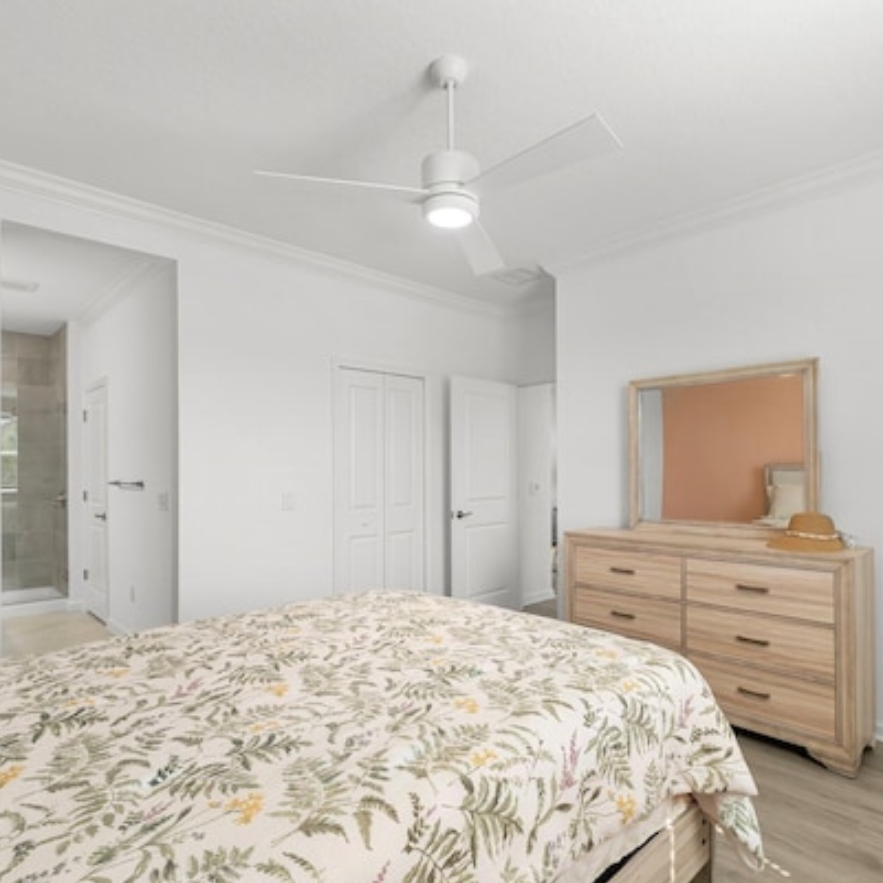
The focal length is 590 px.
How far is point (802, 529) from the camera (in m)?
2.611
